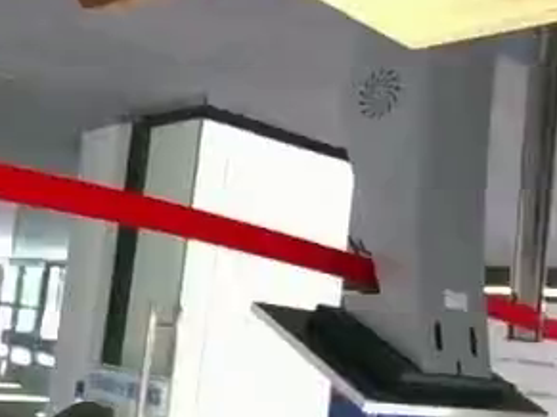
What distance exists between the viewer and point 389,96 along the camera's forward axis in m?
1.479

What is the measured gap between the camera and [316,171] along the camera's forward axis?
3928mm

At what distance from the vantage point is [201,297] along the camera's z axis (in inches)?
135.13

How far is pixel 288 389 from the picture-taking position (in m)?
3.825

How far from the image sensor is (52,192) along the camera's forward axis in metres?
1.093

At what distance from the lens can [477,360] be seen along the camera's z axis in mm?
1426

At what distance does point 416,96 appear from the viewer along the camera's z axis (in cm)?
143.1

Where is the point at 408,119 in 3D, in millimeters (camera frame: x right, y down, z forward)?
(215, -148, 1431)

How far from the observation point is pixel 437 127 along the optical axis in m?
1.428

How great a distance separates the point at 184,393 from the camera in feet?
11.092
